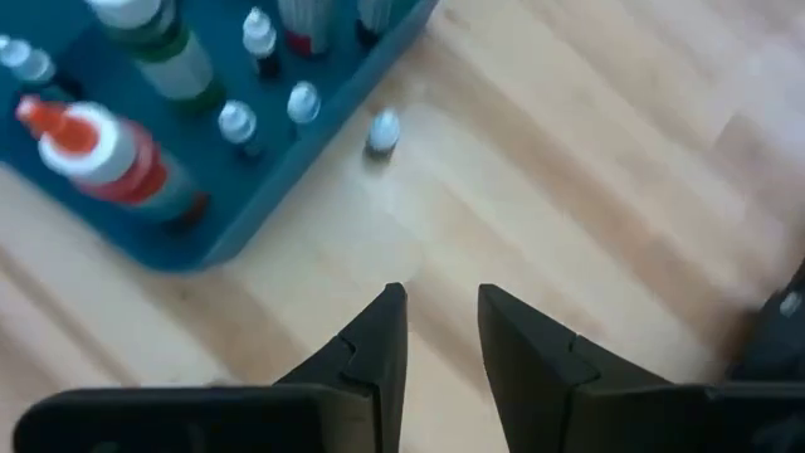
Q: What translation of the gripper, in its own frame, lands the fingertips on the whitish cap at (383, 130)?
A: 2.3 centimeters left, then 2.6 centimeters up, then 14.5 centimeters forward.
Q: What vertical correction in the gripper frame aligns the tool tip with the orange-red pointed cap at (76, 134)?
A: 3.7 centimeters up.
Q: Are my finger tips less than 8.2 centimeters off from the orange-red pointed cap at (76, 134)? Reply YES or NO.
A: NO.
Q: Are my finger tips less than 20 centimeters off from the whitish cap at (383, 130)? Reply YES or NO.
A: YES.
